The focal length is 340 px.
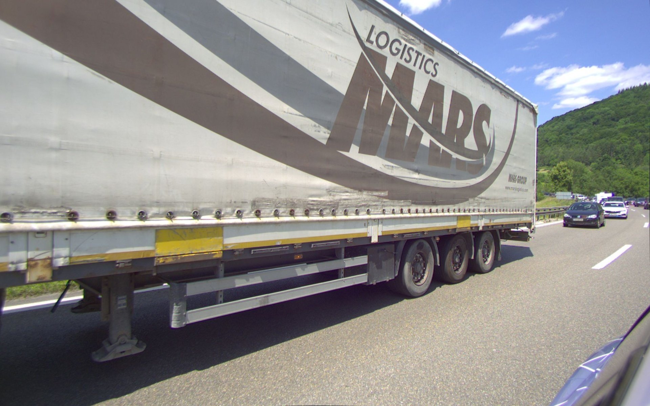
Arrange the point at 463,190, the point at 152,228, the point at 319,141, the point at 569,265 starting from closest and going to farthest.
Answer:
the point at 152,228 < the point at 319,141 < the point at 463,190 < the point at 569,265

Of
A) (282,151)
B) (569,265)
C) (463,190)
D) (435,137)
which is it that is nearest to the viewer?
(282,151)

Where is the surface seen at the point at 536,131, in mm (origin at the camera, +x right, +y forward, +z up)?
(5622, 8758, 1693)

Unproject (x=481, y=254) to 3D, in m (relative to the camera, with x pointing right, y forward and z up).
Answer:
(3.23, 6.75, -1.07)

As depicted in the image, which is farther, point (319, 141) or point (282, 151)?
point (319, 141)

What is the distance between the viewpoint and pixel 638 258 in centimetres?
850

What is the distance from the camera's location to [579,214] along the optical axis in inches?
749

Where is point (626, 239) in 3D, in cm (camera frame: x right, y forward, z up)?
(1143, 1258, -145)

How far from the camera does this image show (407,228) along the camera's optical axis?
4.84m

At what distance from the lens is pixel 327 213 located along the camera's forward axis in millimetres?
3758

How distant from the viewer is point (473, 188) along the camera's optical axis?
20.6ft

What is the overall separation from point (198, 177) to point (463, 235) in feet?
16.5

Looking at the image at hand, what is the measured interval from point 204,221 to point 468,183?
4.97 m

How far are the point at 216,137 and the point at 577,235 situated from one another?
52.8 ft

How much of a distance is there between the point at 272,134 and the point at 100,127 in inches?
55.6

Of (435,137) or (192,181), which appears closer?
(192,181)

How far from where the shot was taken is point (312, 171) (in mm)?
3620

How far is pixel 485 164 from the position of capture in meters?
6.66

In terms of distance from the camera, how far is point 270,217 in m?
3.23

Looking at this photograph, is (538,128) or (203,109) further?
(538,128)

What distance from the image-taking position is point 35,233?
2.09 metres

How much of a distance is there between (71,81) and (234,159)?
4.10 ft

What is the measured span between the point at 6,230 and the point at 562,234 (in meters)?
17.1
